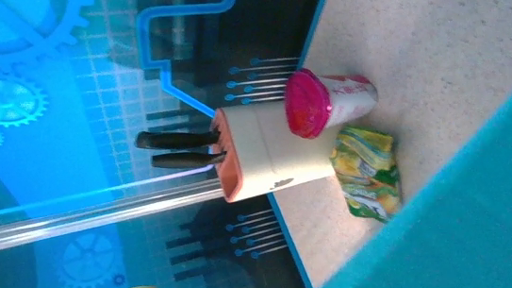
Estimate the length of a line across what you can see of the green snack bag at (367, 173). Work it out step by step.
True size ≈ 9.1 cm
Endpoints: (338, 179), (396, 168)
Size in pixels = √((396 − 338)² + (179 − 168)²) = 59 px
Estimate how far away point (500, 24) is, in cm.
34.1
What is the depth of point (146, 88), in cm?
66.8
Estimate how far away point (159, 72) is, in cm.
64.9
